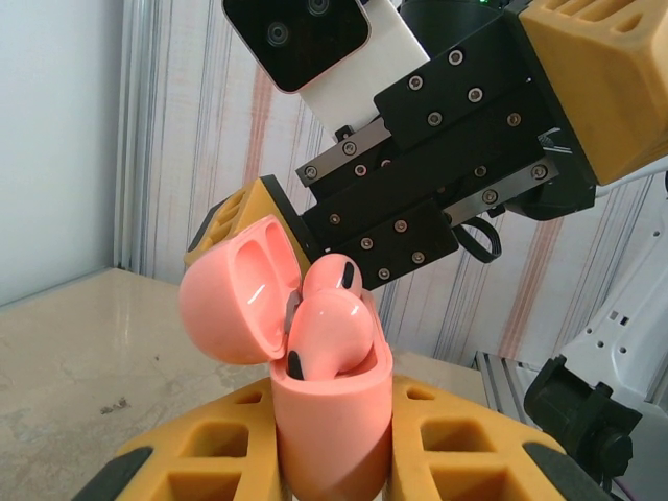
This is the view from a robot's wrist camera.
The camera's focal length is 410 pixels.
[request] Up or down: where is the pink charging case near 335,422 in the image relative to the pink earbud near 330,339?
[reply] down
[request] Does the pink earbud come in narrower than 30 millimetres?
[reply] Yes
